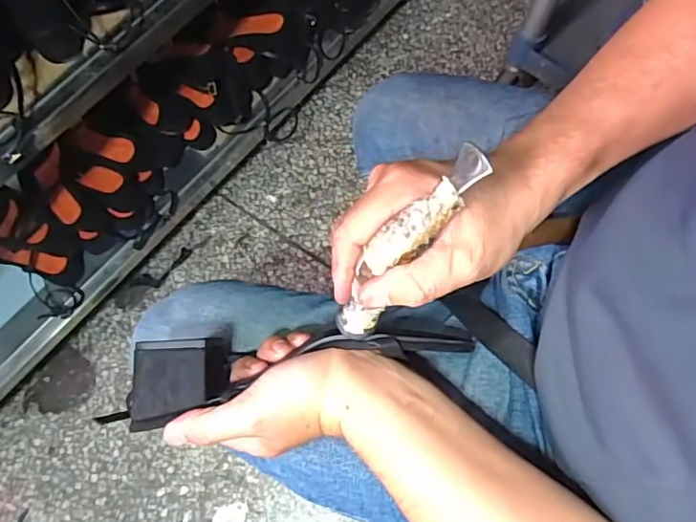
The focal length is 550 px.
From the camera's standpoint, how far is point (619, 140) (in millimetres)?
322

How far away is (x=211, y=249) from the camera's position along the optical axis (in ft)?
3.48

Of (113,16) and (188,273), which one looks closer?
(113,16)

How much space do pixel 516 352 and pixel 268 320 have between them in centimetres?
19.3

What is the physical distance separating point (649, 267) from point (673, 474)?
0.346 ft

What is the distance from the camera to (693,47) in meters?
0.30

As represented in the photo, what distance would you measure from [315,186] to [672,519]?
89.6 cm

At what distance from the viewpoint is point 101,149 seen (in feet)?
2.80

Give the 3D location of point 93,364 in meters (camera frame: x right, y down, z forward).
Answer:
(-0.455, 0.185, 0.990)

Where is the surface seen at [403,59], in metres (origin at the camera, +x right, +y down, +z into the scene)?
(0.121, -0.434, 1.196)

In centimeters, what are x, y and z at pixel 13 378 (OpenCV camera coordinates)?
(-52.1, 18.3, 86.4)

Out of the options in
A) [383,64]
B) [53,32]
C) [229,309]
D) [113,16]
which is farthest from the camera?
[383,64]

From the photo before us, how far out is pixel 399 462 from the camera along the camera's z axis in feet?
1.03

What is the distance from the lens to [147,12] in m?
0.65

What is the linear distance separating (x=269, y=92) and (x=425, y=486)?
2.762 feet

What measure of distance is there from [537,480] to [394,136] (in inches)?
16.57

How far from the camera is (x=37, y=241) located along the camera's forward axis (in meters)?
0.80

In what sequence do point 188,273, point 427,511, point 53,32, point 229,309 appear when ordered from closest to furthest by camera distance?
point 427,511
point 229,309
point 53,32
point 188,273

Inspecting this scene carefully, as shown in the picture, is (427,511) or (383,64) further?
(383,64)

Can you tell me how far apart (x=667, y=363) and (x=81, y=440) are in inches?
37.69

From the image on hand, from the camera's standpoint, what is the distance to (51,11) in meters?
0.55

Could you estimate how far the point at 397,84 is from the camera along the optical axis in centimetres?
66.0
